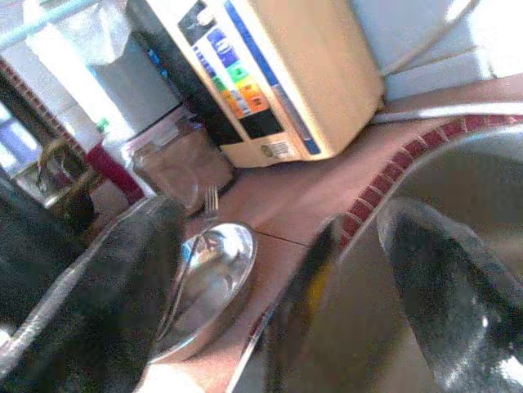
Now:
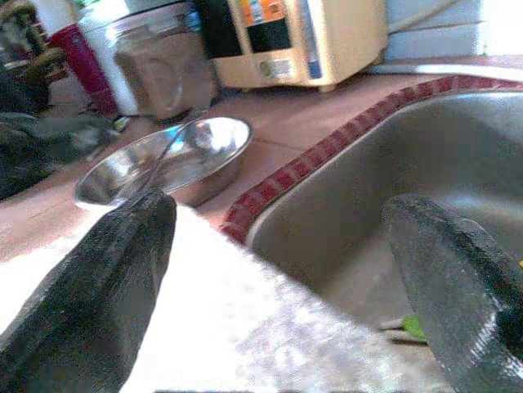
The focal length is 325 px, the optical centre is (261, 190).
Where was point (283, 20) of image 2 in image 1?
[269, 109]
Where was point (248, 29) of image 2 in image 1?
[240, 120]
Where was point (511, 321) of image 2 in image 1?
on the gripper
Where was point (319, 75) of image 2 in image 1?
[318, 151]
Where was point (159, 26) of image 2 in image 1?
[163, 138]
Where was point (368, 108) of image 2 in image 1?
[375, 177]
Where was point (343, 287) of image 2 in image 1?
[396, 377]
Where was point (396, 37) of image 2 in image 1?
[393, 77]
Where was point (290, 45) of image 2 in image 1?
[282, 129]
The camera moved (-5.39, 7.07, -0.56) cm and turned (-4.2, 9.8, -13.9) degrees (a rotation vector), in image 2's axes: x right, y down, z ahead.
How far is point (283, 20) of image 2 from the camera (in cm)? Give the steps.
Same point in image 1: (269, 109)
Lens distortion: small
With the camera's turn undone = (269, 109) rotated by (4.2, -9.8, 13.9) degrees = (236, 80)
Parallax in y = 80 - 20 = 60 px
Pixels from centre = 80 - 190 = -110 px
Depth = (focal length * move down - pixels from centre * move ahead) / parallax = (325 * 7.07 - (-110) * (-0.56)) / 60 = (2297.75 - 61.6) / 60 = 2236.15 / 60 = 37.3 cm
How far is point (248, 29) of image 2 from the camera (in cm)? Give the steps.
Same point in image 1: (240, 120)
Lens distortion: small
With the camera's turn undone = (240, 120) rotated by (4.2, -9.8, 13.9) degrees = (204, 83)
Parallax in y = 83 - 29 = 54 px
Pixels from centre = 83 - 190 = -107 px
Depth = (focal length * move down - pixels from centre * move ahead) / parallax = (325 * 7.07 - (-107) * (-0.56)) / 54 = (2297.75 - 59.92) / 54 = 2237.83 / 54 = 41.4 cm
